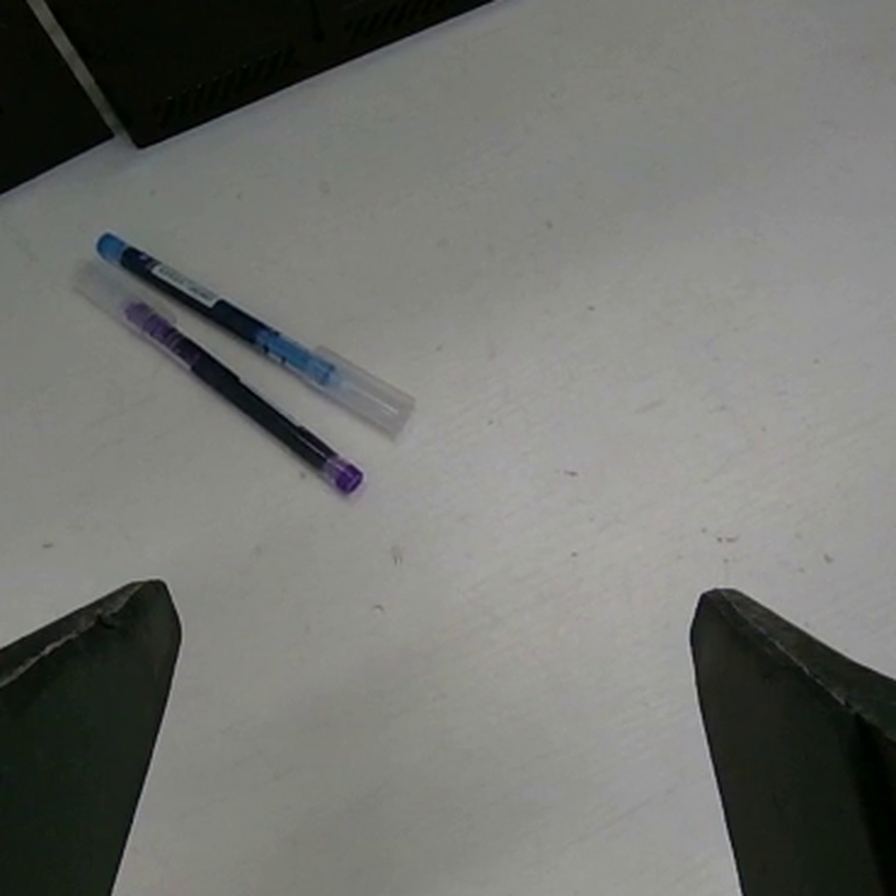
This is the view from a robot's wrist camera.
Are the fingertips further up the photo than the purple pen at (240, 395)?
no
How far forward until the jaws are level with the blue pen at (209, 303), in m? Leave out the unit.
0.197
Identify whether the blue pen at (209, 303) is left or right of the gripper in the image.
left
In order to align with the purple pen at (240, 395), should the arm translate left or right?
left
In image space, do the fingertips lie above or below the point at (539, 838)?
above
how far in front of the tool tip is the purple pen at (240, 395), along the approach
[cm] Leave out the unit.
16.3
